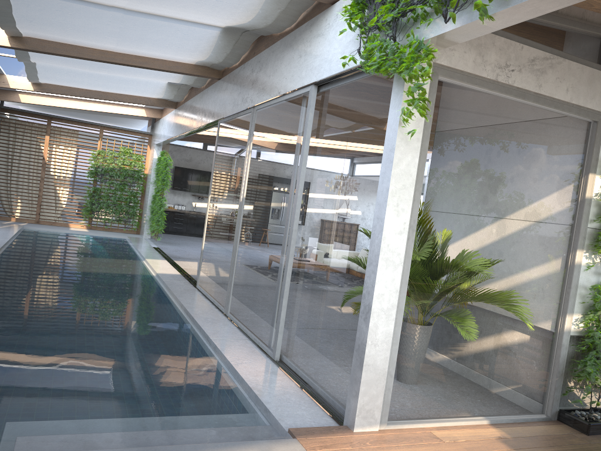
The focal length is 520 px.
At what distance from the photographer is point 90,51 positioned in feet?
25.5

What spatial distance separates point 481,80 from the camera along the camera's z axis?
3.85 meters

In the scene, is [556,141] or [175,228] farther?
[175,228]

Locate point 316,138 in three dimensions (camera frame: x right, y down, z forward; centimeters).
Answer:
(16, -84, 503)

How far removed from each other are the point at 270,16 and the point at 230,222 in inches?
108

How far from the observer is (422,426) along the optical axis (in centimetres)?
392

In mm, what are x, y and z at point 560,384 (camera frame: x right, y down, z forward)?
(2236, 1369, 4472)

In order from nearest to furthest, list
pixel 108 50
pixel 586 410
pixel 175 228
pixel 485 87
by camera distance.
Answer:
pixel 485 87 < pixel 586 410 < pixel 108 50 < pixel 175 228

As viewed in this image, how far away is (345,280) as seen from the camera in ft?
13.8

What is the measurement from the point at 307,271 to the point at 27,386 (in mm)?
2453

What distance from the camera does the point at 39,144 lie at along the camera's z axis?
50.1 feet

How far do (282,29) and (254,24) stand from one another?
342 millimetres

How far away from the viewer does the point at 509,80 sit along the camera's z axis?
393 cm

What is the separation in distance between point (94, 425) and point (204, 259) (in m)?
4.86

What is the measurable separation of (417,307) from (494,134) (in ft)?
4.78

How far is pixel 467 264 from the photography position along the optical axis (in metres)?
4.00

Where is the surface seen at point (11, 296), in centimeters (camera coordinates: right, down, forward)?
(-360, 88, 648)

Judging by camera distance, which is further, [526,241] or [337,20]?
[337,20]

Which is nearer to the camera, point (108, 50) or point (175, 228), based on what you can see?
point (108, 50)

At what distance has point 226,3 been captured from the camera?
17.4 feet

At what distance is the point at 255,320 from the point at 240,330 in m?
0.46

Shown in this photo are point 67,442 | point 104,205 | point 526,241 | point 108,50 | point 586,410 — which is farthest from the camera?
point 104,205

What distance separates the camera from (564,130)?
14.0 feet
